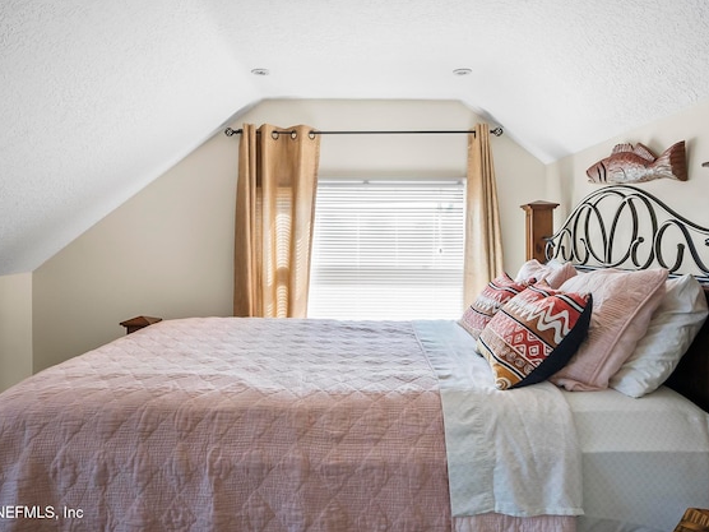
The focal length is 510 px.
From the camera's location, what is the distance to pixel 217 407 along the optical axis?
4.81 ft

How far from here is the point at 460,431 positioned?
1.41 m

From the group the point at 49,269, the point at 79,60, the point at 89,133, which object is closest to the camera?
the point at 79,60

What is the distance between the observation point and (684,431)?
1441mm

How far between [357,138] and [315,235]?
78 cm

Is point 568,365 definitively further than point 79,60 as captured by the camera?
No

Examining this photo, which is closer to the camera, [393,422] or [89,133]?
[393,422]

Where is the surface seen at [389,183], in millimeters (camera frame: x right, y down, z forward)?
(258, -610, 3757)

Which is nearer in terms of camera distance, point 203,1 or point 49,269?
point 203,1

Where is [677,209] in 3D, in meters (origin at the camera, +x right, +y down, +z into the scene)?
(1.34, -0.23, 2.13)

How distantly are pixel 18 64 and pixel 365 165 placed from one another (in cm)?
237

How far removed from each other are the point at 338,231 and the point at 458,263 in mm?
923

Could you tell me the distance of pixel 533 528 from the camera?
52.8 inches

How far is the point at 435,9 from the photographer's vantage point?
89.9 inches

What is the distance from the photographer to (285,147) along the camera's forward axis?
12.1 feet

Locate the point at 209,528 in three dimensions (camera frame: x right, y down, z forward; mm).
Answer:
(-379, 688, 1335)

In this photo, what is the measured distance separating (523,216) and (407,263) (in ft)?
3.02

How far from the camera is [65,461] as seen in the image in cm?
138

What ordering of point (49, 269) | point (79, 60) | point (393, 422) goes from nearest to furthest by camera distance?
1. point (393, 422)
2. point (79, 60)
3. point (49, 269)

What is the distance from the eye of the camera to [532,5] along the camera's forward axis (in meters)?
2.11

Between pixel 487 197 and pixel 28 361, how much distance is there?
3520 mm

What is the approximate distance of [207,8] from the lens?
2.23 meters

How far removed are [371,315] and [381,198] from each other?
88cm
